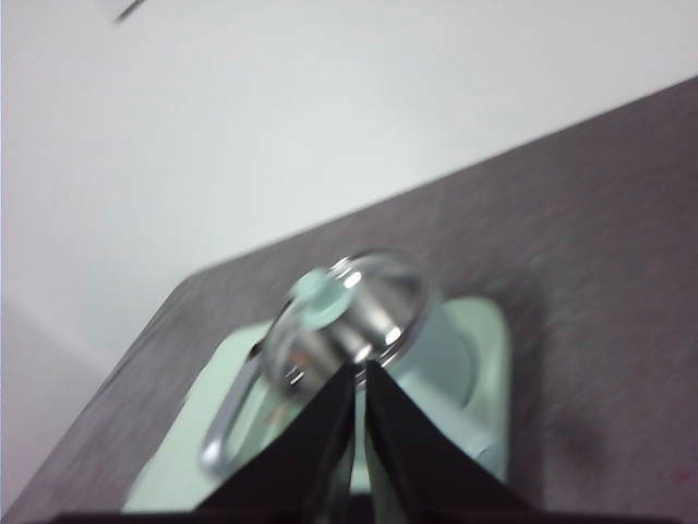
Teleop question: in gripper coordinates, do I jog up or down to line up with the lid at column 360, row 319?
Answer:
down
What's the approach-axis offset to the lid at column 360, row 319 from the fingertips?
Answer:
27 cm
